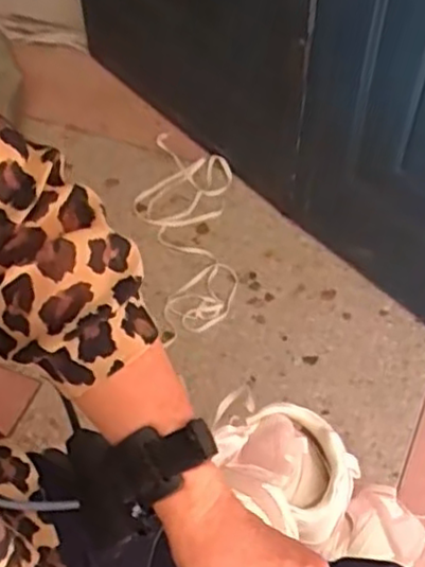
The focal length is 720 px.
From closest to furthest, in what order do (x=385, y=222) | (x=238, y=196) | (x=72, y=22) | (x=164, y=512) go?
(x=164, y=512) < (x=385, y=222) < (x=238, y=196) < (x=72, y=22)

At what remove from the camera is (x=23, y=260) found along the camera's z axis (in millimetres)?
345

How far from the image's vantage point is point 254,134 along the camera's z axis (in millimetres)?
1252

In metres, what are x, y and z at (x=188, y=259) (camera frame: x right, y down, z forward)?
(-0.041, -0.035, 1.221)

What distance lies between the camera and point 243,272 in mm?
1217

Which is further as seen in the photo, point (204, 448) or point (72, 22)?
point (72, 22)

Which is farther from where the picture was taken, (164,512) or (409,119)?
(409,119)

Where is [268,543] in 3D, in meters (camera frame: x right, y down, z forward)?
(0.029, 0.133, 0.354)

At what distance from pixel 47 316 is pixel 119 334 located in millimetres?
36

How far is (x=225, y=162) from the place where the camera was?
1.355m

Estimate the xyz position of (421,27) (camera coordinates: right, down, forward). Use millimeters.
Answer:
(242, -291, 898)

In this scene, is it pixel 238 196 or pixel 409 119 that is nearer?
pixel 409 119

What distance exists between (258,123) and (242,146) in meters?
0.069

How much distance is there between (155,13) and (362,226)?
0.556m

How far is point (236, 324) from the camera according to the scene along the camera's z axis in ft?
3.752

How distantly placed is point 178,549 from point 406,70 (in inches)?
29.81

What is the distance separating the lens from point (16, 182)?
1.142ft

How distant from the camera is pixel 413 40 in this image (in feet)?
3.008

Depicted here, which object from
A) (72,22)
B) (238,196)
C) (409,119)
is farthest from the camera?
(72,22)

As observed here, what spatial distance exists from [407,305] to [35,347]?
888 mm

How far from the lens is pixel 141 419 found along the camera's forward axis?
1.150ft

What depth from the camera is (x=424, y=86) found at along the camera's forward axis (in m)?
0.932

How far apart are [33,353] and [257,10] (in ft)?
2.931
